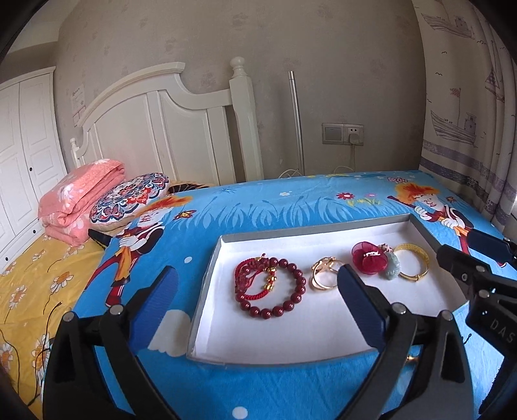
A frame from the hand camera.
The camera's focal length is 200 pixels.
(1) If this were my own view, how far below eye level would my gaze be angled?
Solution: around 30°
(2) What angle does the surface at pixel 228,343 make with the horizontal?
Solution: around 1°
